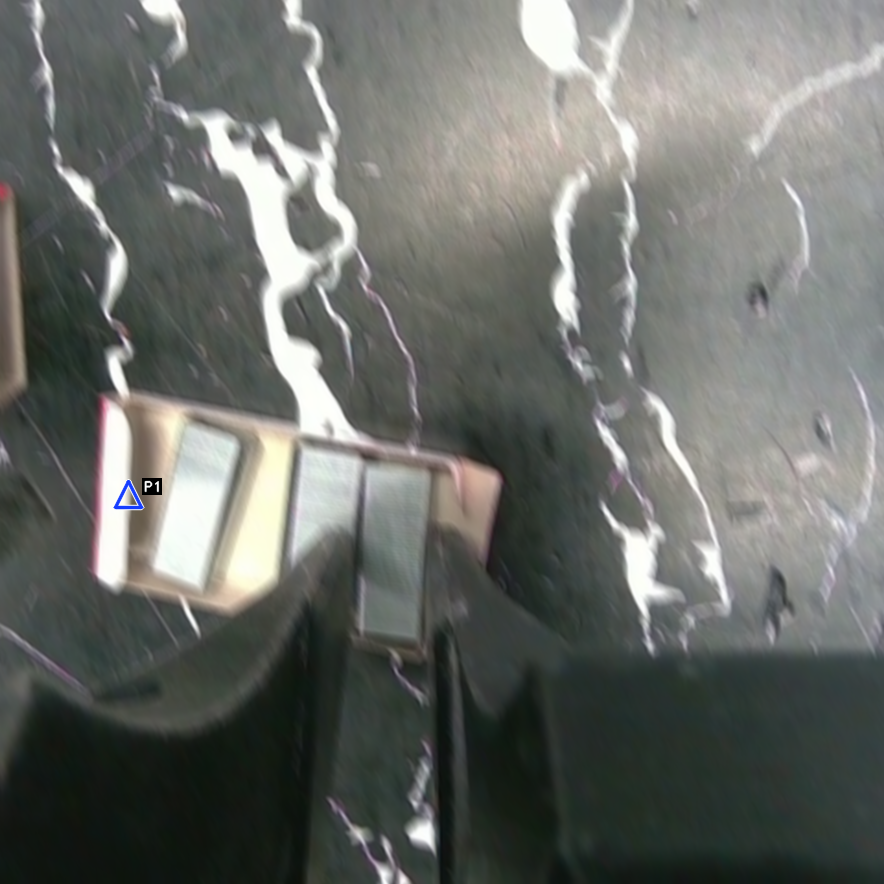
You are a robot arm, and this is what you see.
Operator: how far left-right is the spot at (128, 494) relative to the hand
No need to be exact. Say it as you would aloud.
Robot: Five centimetres to the left
